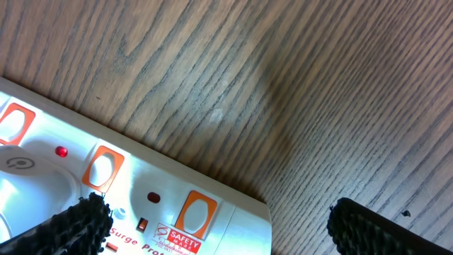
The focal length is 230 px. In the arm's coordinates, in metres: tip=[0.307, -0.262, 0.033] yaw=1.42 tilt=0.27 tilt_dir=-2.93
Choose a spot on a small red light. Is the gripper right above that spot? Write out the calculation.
Small red light: pixel (61, 150)
Where the gripper would land: (231, 173)
Offset right in the image ≈ -0.087 m
Offset up in the image ≈ 0.017 m
Image right, in the arm's axes = (cos(yaw), sin(yaw)) = (cos(1.42), sin(1.42)) = (0.150, 0.989)
Image up, in the arm's axes = (-sin(yaw), cos(yaw)) = (-0.989, 0.150)
Move = offset right * image right + offset up * image up = -0.087 * (0.150, 0.989) + 0.017 * (-0.989, 0.150) = (-0.030, -0.083) m
Target = tip + move = (0.307, -0.262) + (-0.030, -0.083) = (0.277, -0.345) m
Length of the move = sqrt((-0.030)^2 + (-0.083)^2) = 0.088 m
Lined up (within 0.02 m)? 0.088 >= 0.02, so no
